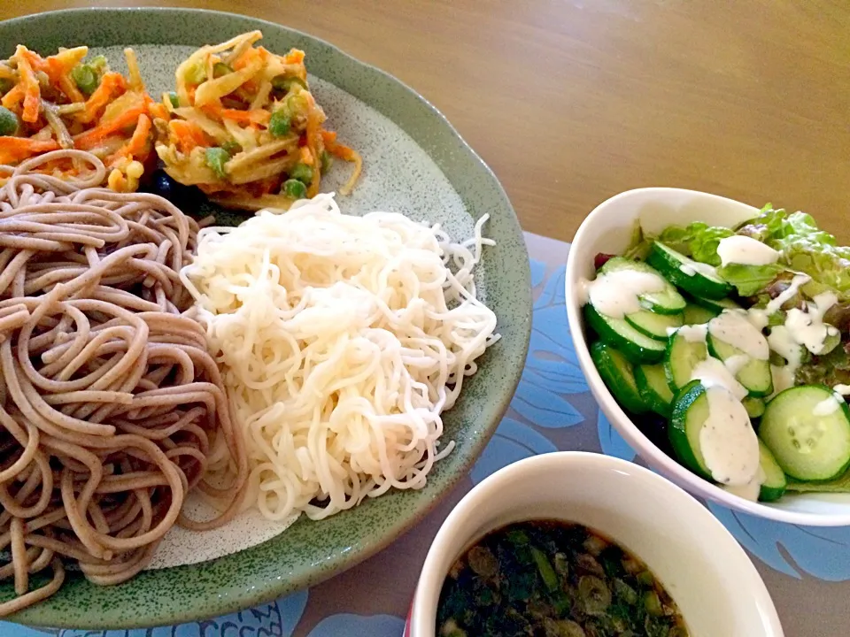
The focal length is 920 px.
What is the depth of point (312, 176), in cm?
39.4
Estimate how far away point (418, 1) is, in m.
0.48
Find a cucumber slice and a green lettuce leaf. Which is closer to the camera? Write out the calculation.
Cucumber slice: at (690, 427), depth ≈ 30.3 cm
Green lettuce leaf: at (696, 241), depth ≈ 35.4 cm
Compare the depths: 30.3 < 35.4
Closer: cucumber slice
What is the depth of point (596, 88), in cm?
46.8
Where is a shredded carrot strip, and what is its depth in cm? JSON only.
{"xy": [28, 86], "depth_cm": 37.8}
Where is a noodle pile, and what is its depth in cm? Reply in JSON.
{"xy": [337, 349], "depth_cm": 32.9}
